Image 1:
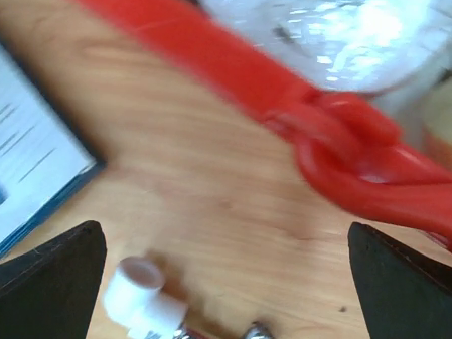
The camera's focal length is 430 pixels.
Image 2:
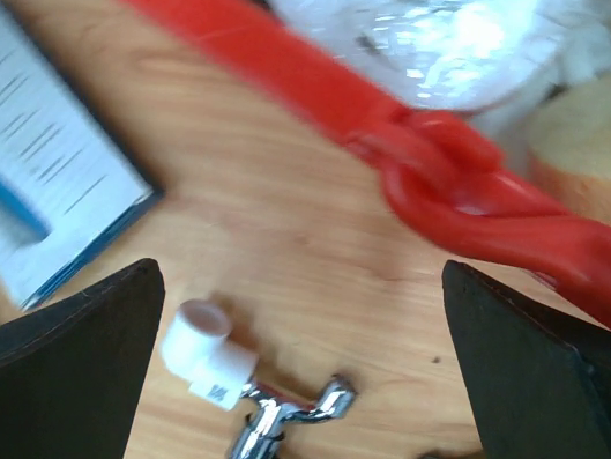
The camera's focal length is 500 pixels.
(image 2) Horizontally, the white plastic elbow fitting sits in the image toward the left.
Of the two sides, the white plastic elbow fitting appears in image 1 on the left.
